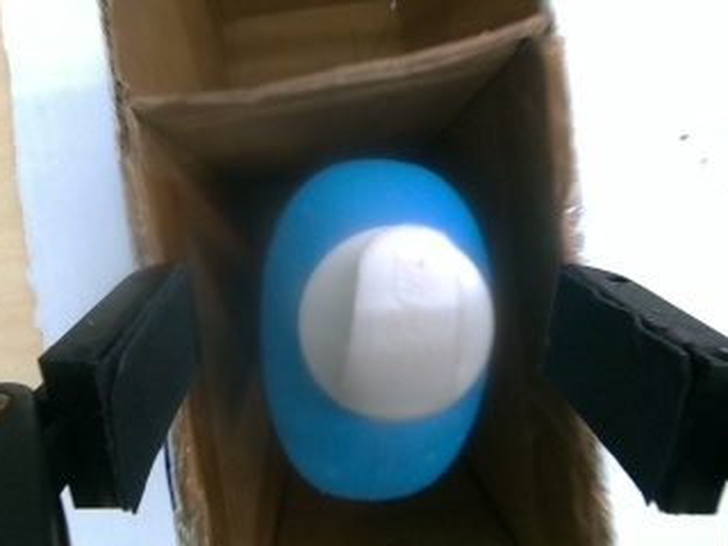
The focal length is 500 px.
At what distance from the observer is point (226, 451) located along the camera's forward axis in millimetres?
133

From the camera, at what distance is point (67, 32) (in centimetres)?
26.5

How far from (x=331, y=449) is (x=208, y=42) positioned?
191mm

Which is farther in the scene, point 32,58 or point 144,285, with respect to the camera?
point 32,58

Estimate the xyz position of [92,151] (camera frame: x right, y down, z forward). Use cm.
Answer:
(-15.4, -6.9, 26.8)

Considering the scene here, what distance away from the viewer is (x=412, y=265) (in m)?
0.095

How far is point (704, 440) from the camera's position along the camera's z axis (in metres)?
0.069

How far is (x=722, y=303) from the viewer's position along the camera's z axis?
0.940 feet

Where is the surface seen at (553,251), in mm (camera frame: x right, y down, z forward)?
(42, -5, 113)

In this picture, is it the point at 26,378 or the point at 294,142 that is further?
the point at 26,378

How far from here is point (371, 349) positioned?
0.313 ft

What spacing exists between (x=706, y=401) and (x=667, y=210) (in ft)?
0.829

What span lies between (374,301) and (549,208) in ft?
0.168

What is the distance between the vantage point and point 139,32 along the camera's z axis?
0.404ft

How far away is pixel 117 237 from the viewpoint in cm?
26.9

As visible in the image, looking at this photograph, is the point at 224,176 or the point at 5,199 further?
the point at 5,199

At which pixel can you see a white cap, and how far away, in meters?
(394, 317), 0.095 meters

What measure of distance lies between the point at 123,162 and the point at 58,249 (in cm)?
20.5
